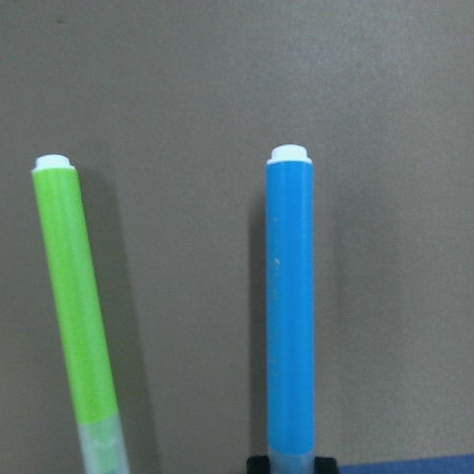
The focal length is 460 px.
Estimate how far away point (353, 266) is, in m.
0.17
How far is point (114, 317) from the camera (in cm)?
17.3
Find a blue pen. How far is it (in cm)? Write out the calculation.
Position in the image: (289, 167)
Edges: (268, 309), (312, 309)
Apparent size = 312 - 268 = 44 px
Real size ≈ 1.4 cm
Depth = focal length · real size / apparent size = 460 · 1.4 / 44 = 14.6 cm
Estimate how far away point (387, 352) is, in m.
0.17
